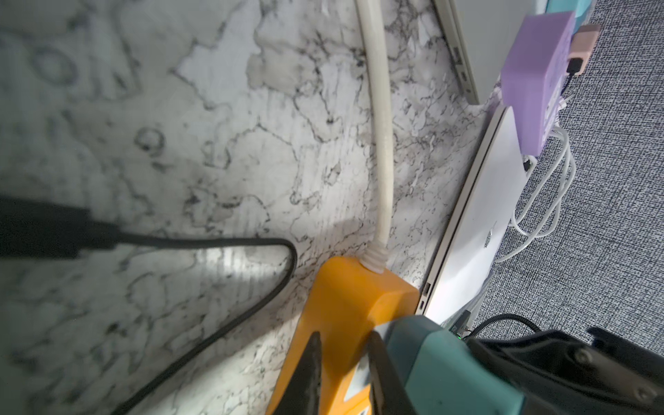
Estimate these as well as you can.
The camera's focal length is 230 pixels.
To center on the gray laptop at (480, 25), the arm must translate right.
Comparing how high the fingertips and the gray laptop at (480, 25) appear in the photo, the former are lower.
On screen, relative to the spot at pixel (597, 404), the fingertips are higher.
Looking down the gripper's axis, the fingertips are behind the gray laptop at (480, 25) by 0.076 metres.
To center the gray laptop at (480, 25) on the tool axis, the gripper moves 0.069 metres right and 0.113 metres up.
